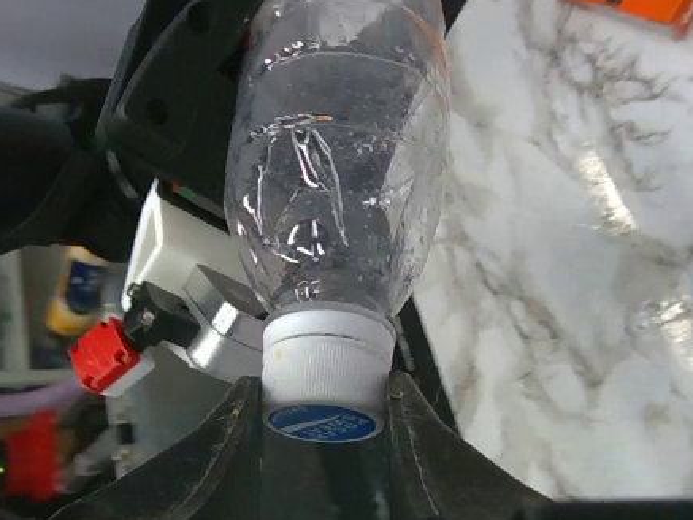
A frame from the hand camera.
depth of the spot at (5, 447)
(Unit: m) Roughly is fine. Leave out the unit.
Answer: 1.17
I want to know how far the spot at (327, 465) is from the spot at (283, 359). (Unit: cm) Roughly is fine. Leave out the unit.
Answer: 46
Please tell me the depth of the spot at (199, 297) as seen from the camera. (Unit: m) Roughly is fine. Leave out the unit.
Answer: 0.20
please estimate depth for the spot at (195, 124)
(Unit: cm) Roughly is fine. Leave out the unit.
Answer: 20
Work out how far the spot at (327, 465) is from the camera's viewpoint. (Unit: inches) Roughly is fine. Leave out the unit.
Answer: 22
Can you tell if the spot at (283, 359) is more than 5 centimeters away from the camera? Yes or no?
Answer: yes
